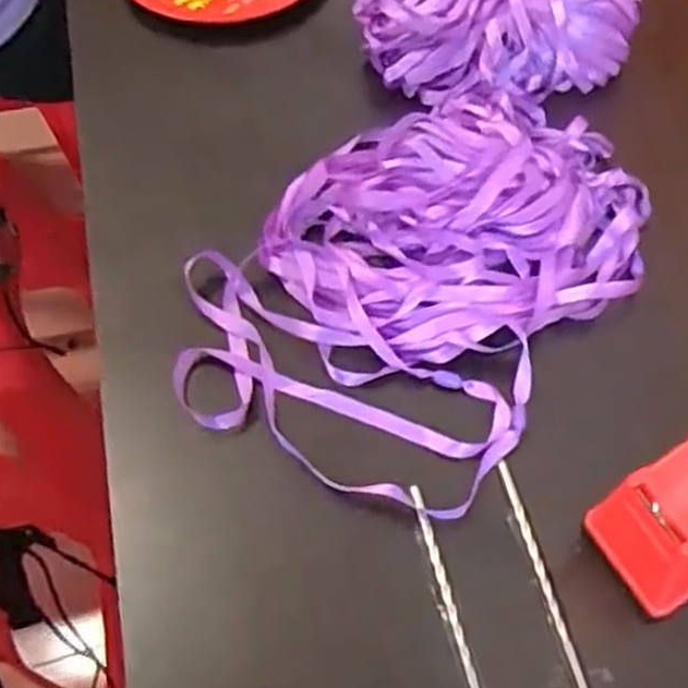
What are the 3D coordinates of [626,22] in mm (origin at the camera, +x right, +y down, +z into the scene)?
(211, -240, 578)

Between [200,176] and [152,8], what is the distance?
150mm

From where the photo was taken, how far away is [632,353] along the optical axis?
2.094 feet

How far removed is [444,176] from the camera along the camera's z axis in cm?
51.2

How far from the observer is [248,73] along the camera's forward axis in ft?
2.241

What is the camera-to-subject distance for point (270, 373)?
1.549 ft

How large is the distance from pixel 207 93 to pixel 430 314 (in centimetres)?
35.6

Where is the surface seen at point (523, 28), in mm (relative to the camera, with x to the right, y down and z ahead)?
(134, -232, 580)

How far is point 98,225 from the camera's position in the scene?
87.7cm

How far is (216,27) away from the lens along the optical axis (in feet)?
2.146

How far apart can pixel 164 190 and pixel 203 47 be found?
0.553 feet

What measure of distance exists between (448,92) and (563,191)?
0.151 m

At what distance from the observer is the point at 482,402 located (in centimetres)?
45.6

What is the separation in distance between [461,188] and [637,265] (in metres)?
0.120

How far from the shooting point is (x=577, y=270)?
0.477m

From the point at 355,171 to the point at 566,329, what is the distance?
24.0 cm

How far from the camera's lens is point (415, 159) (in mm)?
529

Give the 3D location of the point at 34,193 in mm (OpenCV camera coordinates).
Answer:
(-488, -244, 1386)
